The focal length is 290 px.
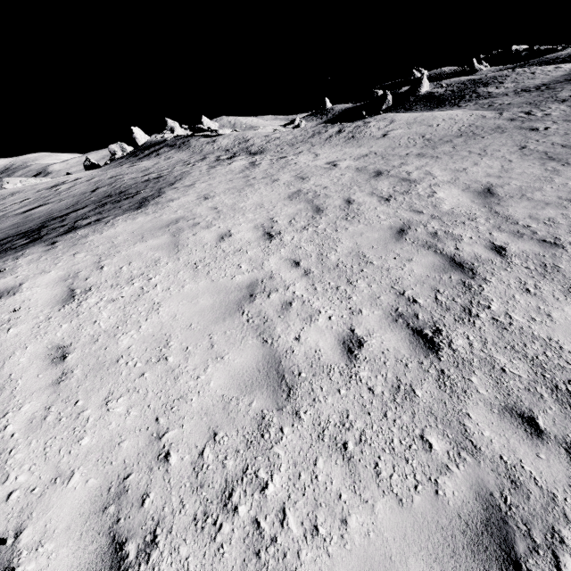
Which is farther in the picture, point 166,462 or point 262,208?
point 262,208

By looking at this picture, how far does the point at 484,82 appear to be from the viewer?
1676 inches

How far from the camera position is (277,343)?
4.11 m

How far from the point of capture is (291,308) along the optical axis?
473 centimetres

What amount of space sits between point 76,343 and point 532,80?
54613 mm

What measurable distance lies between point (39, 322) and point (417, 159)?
14460 mm

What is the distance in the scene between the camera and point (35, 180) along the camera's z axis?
22.8m

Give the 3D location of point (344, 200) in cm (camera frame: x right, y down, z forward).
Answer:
(182, -262, 878)

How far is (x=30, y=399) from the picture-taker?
357 centimetres

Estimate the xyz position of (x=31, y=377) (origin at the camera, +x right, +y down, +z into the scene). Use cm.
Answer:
(-338, 123, 380)

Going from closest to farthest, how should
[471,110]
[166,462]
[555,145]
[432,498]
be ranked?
[432,498], [166,462], [555,145], [471,110]

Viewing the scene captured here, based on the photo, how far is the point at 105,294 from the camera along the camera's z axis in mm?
5105

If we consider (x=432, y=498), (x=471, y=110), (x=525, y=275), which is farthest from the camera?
(x=471, y=110)

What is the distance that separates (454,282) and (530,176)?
6.99m

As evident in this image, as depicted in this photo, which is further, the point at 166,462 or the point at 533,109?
the point at 533,109

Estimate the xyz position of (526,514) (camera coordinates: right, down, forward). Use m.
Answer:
(2.08, 1.97, 2.46)

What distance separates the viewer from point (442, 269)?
5.36 meters

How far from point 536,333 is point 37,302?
7799 millimetres

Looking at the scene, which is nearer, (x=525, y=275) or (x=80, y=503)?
(x=80, y=503)

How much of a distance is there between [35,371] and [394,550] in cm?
466

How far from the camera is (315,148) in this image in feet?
65.6

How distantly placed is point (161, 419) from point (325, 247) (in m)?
4.60

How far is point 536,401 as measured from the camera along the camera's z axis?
3213 millimetres
